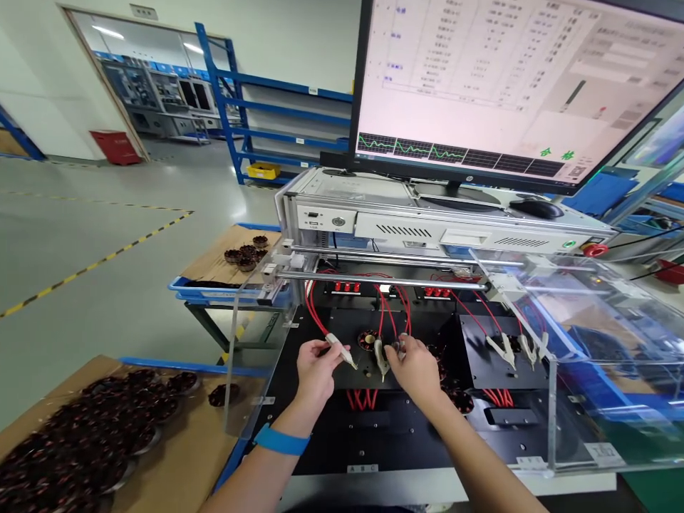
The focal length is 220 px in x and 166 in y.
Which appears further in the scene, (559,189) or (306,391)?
(559,189)

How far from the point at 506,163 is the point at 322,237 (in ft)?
1.874

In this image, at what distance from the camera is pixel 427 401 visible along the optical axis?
0.283 meters

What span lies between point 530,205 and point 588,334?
50.6 centimetres

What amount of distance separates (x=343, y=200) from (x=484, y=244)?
29.9 centimetres

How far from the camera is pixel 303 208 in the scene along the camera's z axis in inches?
16.30

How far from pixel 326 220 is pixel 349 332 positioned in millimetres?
308

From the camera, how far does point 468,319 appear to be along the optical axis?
49.7cm

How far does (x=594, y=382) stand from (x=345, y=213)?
0.726 metres

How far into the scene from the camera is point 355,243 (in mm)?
1020

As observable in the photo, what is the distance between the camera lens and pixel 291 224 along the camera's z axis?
44.2 centimetres

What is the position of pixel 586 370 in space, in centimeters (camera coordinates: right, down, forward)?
(55.3, 34.2, 41.9)

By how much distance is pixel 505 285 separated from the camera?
1.085 feet

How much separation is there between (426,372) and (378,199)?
393mm

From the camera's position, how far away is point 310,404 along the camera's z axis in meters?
0.312

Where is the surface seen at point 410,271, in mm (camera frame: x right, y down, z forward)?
(273, 76, 855)

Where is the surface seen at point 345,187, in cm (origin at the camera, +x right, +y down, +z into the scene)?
(1.1, -19.2, 47.7)

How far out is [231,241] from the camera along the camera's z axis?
3.437 ft

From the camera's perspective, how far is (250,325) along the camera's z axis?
141.0 cm

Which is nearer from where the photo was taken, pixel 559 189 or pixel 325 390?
pixel 325 390
